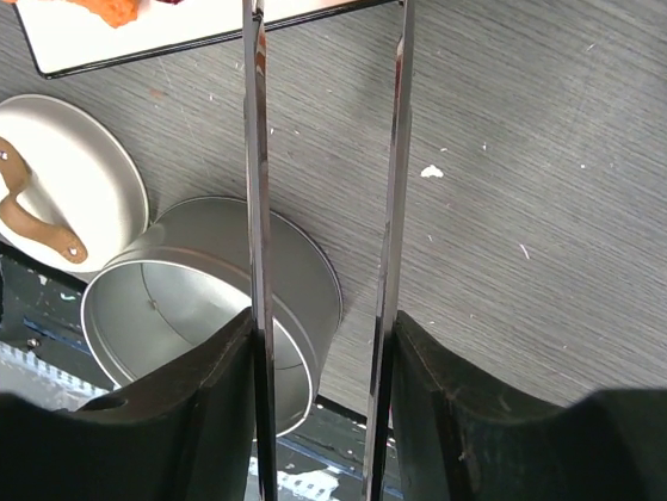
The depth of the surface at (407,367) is 4 inches.
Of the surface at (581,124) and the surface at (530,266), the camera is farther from the surface at (530,266).
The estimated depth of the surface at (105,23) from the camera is 8 inches.
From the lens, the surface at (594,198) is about 9 inches away.
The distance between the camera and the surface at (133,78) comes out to 9 inches.
